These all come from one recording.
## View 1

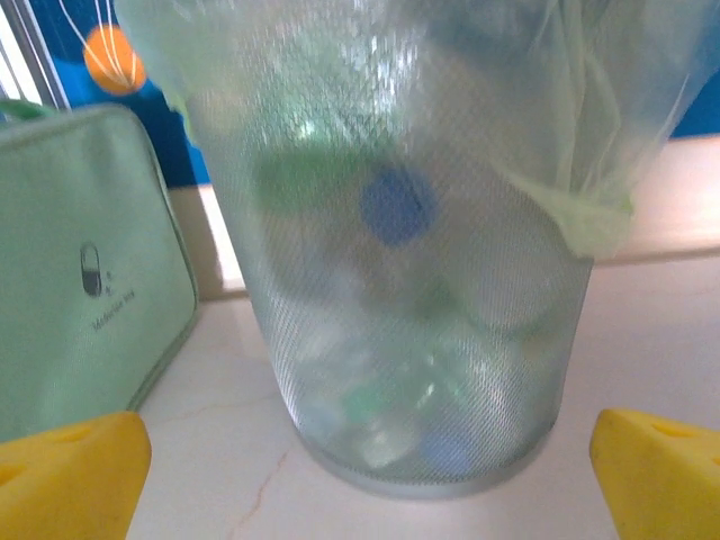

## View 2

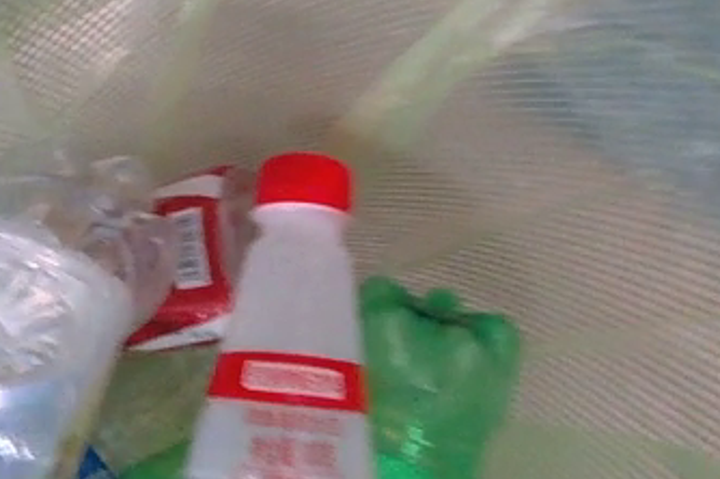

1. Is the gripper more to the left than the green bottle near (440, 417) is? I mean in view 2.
Yes.
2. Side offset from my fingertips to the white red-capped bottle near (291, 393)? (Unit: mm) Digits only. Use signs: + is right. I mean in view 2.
-3
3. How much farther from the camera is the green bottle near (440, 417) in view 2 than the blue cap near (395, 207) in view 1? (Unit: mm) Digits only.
64
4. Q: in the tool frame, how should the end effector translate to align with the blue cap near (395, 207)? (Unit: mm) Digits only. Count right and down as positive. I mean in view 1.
13, -12
